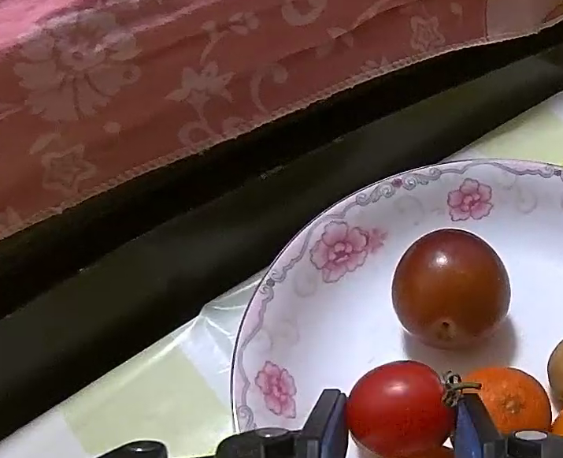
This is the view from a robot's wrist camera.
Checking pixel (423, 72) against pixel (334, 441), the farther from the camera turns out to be pixel (423, 72).
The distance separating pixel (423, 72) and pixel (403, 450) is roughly 18.7 cm.
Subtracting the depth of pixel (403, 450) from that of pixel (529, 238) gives 8.9 cm.
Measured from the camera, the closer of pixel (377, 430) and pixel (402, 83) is pixel (377, 430).
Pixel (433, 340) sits 19.6 cm from the camera.
